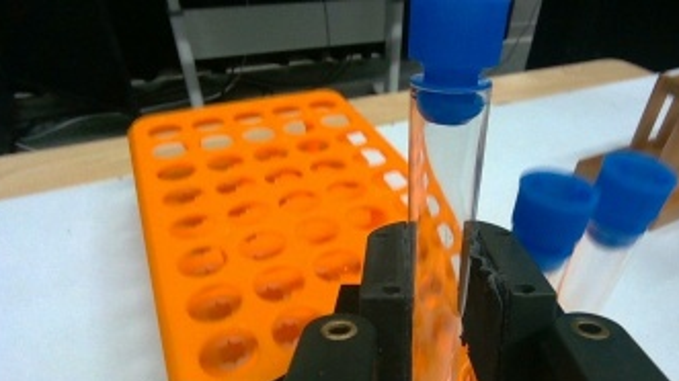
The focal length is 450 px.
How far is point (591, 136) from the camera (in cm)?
37.2
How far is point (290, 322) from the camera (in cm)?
14.9
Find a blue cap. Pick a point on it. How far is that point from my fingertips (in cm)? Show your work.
Where the fingertips would meet: pixel (434, 276), depth: about 11.4 cm
Blue cap: pixel (556, 197), depth: about 9.1 cm
Forward = object depth - fingertip depth = 9.1 - 11.4 = -2.3 cm
Right of the fingertips: about 2.3 cm
Down from the fingertips: about -1.8 cm
Distance = sqrt(forward^2 + right^2 + down^2) = sqrt((-2.3)^2 + 2.3^2 + (-1.8)^2) = 3.7 cm
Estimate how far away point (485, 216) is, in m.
0.279
